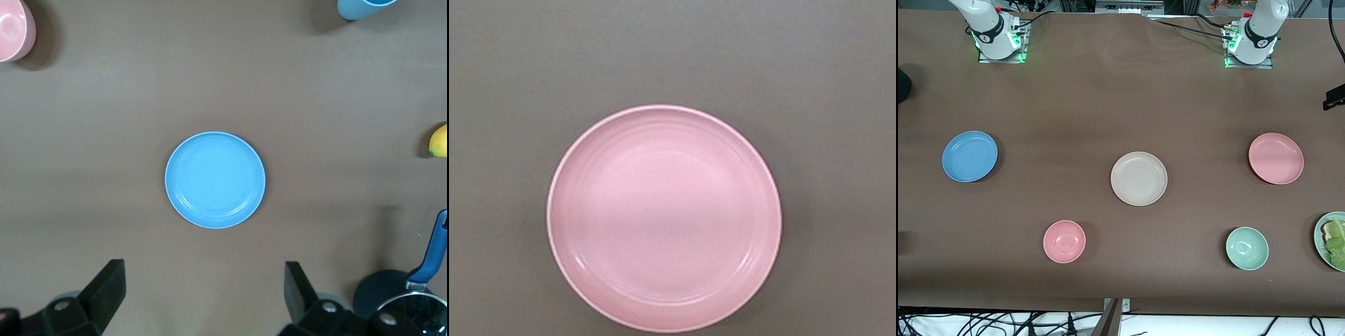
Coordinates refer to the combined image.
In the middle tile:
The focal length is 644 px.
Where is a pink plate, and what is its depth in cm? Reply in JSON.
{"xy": [665, 221], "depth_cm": 56.8}
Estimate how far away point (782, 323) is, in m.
0.603
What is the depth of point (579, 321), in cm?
59.7
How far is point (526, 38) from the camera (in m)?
0.521
